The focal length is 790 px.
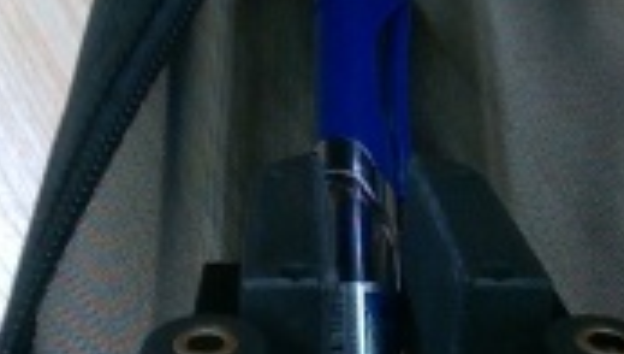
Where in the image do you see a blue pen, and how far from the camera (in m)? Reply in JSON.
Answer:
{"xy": [362, 9], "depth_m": 0.140}

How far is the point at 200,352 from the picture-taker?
73 mm

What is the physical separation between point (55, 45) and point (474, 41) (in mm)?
89

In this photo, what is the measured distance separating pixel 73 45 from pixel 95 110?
0.105 meters

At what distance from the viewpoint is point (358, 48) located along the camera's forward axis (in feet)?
0.442

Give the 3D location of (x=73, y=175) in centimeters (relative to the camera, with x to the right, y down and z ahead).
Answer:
(-2.0, 0.0, 6.6)

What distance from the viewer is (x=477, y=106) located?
164 millimetres

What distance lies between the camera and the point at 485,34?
0.553ft

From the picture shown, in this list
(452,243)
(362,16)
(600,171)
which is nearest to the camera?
(452,243)

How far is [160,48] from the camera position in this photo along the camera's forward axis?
82 mm

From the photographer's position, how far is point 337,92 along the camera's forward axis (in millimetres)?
130

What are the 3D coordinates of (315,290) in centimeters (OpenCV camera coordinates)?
(0.0, 1.1, 7.8)

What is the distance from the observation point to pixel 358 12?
0.456 feet

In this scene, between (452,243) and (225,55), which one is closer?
(452,243)

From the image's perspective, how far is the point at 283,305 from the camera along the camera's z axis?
7.7cm

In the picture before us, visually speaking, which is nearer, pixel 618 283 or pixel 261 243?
pixel 261 243

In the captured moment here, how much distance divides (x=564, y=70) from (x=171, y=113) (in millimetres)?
83
